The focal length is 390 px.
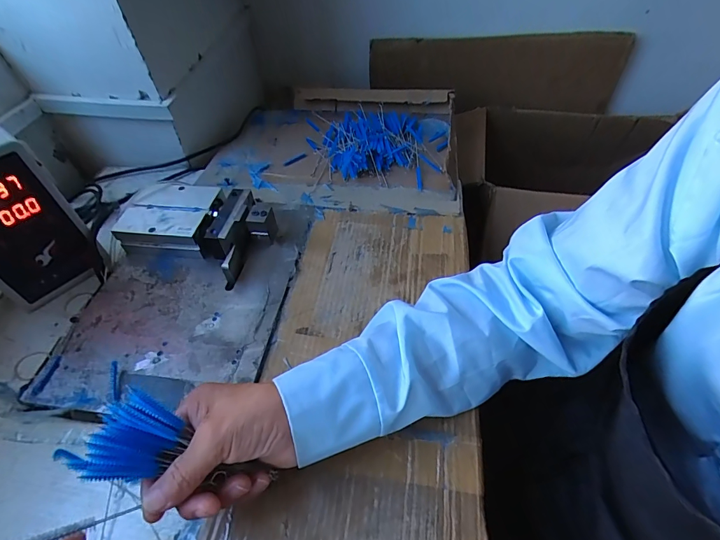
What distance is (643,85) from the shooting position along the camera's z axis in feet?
2.80

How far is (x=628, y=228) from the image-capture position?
0.26m

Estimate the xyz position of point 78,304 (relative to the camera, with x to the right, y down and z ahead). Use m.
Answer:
(-0.340, 0.042, 0.466)

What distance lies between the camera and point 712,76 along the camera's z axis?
0.81 metres

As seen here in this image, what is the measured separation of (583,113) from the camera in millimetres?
869

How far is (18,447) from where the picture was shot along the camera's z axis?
0.36 metres

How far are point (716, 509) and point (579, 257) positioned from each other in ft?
0.59

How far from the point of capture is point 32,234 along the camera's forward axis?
16.77 inches

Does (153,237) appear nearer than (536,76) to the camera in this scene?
Yes

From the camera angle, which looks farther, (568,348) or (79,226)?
(79,226)

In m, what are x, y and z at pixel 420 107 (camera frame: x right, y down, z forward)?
(0.112, -0.302, 0.716)

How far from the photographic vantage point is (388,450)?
33.6cm

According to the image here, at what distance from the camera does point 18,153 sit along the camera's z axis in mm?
384

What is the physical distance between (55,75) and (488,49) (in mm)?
781

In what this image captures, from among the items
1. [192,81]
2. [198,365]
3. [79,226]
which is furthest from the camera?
[192,81]

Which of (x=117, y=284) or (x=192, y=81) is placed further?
(x=192, y=81)

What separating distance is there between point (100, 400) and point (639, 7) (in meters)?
1.11

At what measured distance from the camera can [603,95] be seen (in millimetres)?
864

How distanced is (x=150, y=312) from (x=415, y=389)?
0.32 m

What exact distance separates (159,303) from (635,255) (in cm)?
46.1

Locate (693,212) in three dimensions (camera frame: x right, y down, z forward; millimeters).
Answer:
(197, -34, 228)

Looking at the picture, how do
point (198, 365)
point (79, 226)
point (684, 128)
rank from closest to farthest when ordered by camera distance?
point (684, 128) → point (198, 365) → point (79, 226)

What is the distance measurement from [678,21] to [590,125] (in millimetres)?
235
